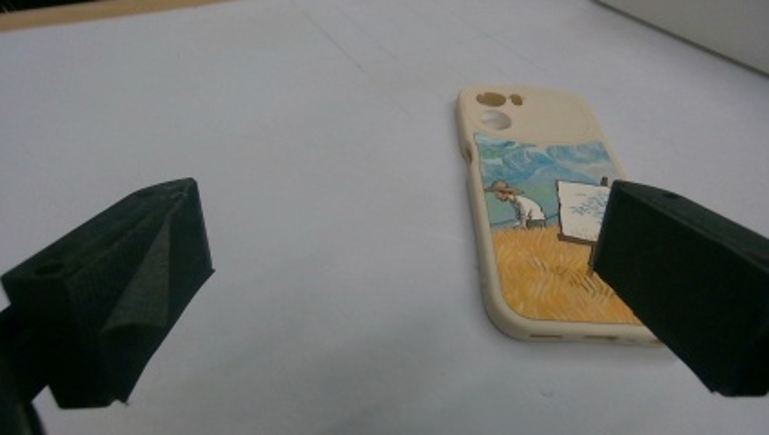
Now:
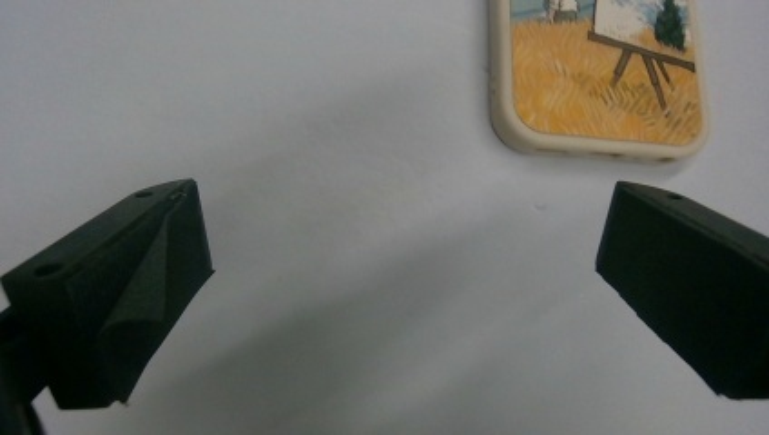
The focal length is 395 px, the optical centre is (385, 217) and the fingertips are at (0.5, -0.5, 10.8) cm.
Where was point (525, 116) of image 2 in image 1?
[514, 305]
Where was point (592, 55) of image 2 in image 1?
[565, 252]
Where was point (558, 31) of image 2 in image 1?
[532, 235]
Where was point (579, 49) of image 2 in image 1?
[553, 248]
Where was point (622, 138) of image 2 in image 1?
[611, 321]
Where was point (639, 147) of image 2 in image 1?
[630, 329]
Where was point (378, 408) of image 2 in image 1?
out of view
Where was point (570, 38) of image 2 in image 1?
[543, 240]
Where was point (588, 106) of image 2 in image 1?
[571, 293]
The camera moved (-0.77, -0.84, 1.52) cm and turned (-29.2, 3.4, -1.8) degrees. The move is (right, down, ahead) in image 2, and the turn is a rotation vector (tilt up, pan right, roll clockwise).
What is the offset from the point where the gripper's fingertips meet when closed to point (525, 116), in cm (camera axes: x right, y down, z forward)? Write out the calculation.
Same point in image 1: (514, 305)
Lens distortion: small
Corrected for the turn = (514, 305) rotated by (29.2, -3.4, 1.8) degrees = (490, 103)
Disparity in x = 490 - 525 = -35 px
Pixels from centre = 490 - 385 = 105 px
Depth = (focal length · move right - pixels from centre · move ahead) / disparity = (395 · (-0.77) - 105 · 1.52) / (-35) = (-304.15 - 159.6) / (-35) = -463.75 / (-35) = 13.2 cm
Right of the camera = (x - centre x) · depth / focal length = (525 - 385) · 13.2 / 395 = 4.7 cm
Down from the camera = (y - centre y) · depth / focal length = (116 - 217) · 13.2 / 395 = -3.4 cm
Offset = (right, down, depth) - fingertips = (4.7, -3.4, 13.2) - (0.5, -0.5, 10.8) = (4.2, -2.9, 2.4) cm
Between the fingers? no
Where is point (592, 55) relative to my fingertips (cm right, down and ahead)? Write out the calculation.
Same point in image 1: (565, 252)
Lens distortion: small
Corrected for the turn = (565, 252) rotated by (29.2, -3.4, 1.8) degrees = (553, 48)
Disparity in x = 553 - 592 = -39 px
Pixels from centre = 553 - 385 = 168 px
Depth = (focal length · move right - pixels from centre · move ahead) / disparity = (395 · (-0.77) - 168 · 1.52) / (-39) = (-304.15 - 255.36) / (-39) = -559.51 / (-39) = 14.3 cm
Right of the camera ≈ 7.6 cm
Down from the camera ≈ -6.0 cm
Offset = (right, down, depth) - fingertips = (7.6, -6.0, 14.3) - (0.5, -0.5, 10.8) = (7.1, -5.5, 3.5) cm
Between the fingers? no
